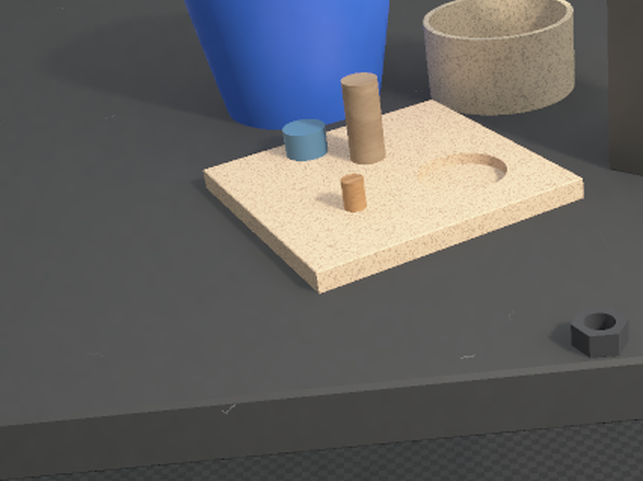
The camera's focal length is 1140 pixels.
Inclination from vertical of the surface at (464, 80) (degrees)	1°
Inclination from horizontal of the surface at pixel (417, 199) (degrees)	0°
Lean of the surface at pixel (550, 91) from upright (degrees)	1°
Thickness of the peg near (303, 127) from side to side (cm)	2.3 cm
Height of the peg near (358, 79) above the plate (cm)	4.4 cm
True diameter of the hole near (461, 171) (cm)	4.5 cm
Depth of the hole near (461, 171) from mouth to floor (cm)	0.6 cm
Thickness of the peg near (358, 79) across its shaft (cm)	1.9 cm
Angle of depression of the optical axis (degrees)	28°
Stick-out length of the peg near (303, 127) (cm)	1.5 cm
